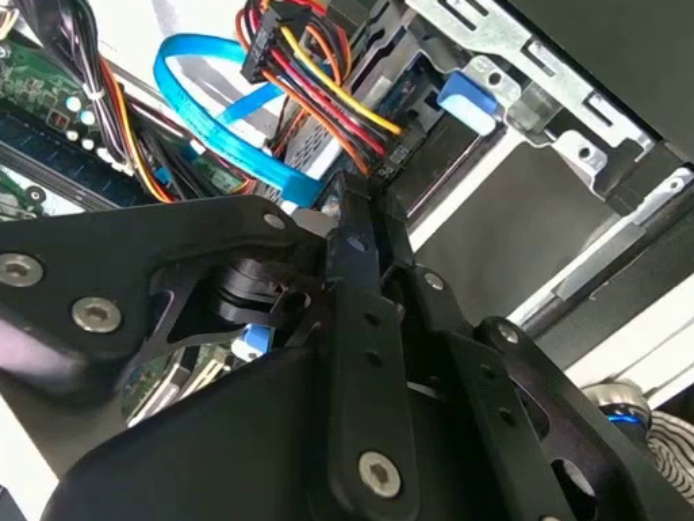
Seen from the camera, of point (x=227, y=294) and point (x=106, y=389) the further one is point (x=227, y=294).
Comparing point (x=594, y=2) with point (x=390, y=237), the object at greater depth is point (x=390, y=237).
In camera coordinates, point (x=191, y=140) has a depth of 0.258 m.
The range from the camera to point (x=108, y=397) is 0.073 m.
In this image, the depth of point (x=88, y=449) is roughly 0.067 m.
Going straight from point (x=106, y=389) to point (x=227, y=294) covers 0.040 m.
